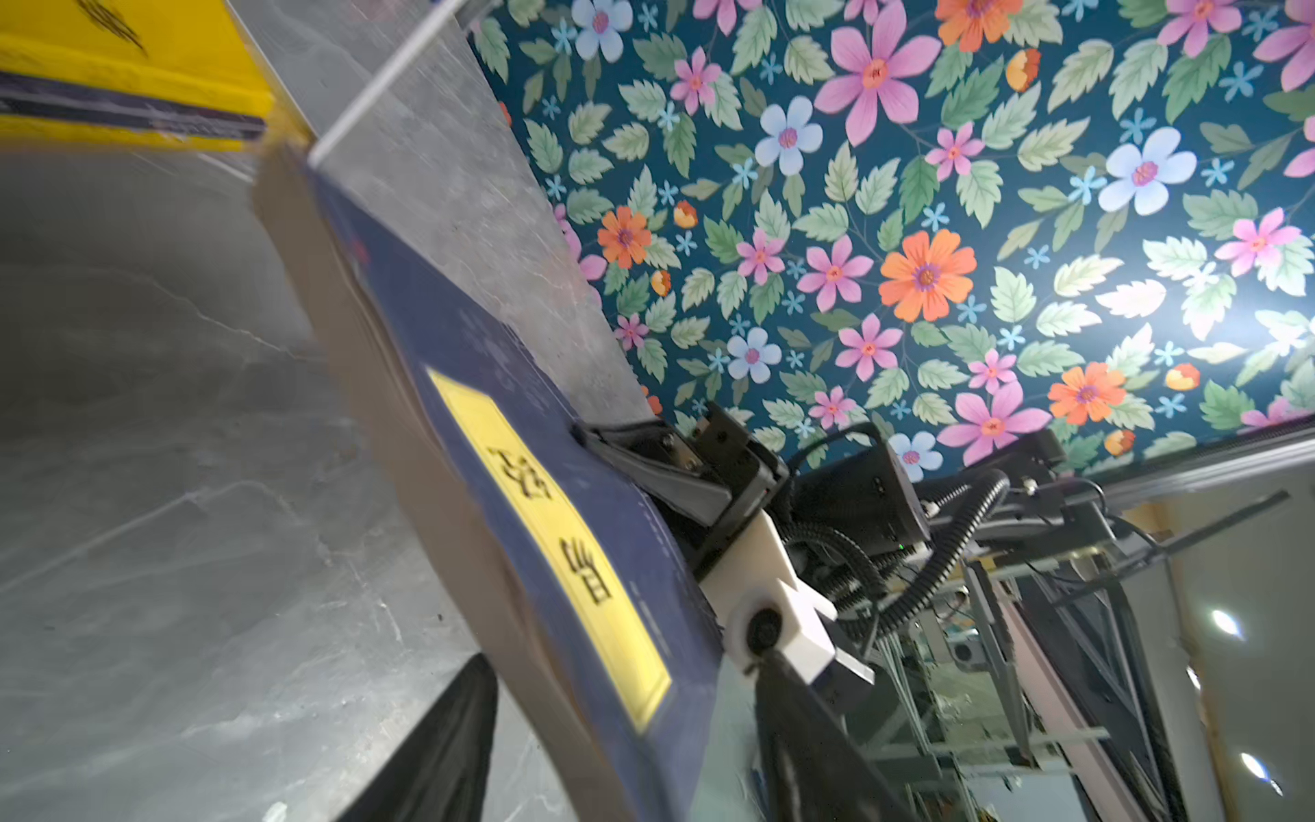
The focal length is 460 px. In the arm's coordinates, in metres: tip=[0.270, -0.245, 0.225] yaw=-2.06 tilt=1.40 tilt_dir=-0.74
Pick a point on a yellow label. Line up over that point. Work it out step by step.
Yellow label: pixel (555, 523)
Going straight down, the gripper lands at: (172, 802)
Gap right in the picture ≈ -0.012 m (as if seen from straight overhead; perspective puts the point's pixel right of the landing spot)
Gap up in the picture ≈ 0.035 m
Picture right, in the arm's axes = (cos(yaw), sin(yaw)) = (cos(-2.06), sin(-2.06)) = (-0.470, -0.883)
Picture up, in the arm's axes = (-sin(yaw), cos(yaw)) = (0.883, -0.470)
Move = gap right × picture right + gap up × picture up = -0.012 × (-0.470, -0.883) + 0.035 × (0.883, -0.470) = (0.037, -0.006) m
Target = tip + move = (0.270, -0.245) + (0.037, -0.006) = (0.307, -0.251) m
Distance to move = √(0.037² + (-0.006)²) = 0.037 m
Already lined up (within 0.02 m)? 0.037 ≥ 0.02, so no
